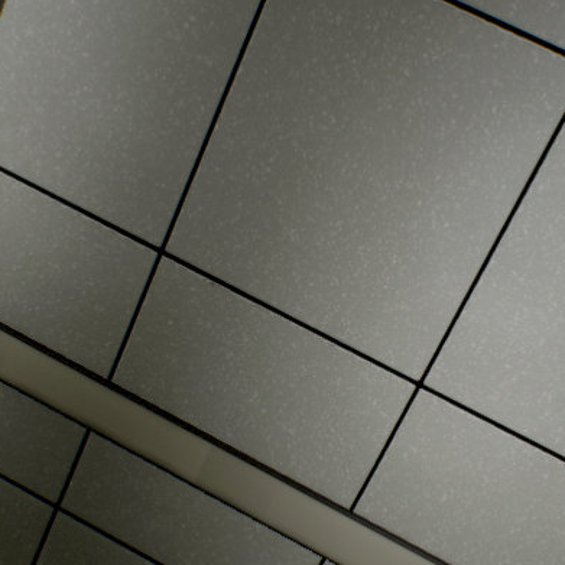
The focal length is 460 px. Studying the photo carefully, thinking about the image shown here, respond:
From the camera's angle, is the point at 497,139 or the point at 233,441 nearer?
the point at 497,139

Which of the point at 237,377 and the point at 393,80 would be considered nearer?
the point at 393,80

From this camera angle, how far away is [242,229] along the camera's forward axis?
1.50 meters

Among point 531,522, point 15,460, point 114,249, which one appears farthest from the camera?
point 15,460

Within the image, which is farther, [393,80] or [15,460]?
[15,460]

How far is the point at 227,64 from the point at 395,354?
100 cm

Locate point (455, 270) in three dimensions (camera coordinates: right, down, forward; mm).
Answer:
(516, -32, 1318)

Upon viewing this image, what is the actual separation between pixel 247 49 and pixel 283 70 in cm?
12

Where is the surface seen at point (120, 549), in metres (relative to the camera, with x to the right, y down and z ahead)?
(-0.57, 0.96, 1.65)

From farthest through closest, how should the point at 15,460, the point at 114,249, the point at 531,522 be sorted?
the point at 15,460
the point at 114,249
the point at 531,522

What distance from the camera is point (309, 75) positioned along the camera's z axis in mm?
1430

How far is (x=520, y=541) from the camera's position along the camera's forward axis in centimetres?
127

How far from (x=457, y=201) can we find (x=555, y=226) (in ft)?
0.94

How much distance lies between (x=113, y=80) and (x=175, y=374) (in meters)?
0.94

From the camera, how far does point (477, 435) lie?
1304 millimetres

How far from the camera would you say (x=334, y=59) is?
141cm

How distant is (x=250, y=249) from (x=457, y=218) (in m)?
0.63

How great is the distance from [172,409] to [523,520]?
119 cm

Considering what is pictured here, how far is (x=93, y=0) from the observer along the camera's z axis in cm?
161

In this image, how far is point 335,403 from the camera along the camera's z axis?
56.1 inches

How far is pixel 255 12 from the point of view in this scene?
1472 millimetres

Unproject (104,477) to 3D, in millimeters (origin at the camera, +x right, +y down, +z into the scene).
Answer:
(-609, 689, 1658)

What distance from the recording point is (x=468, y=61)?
4.28 feet
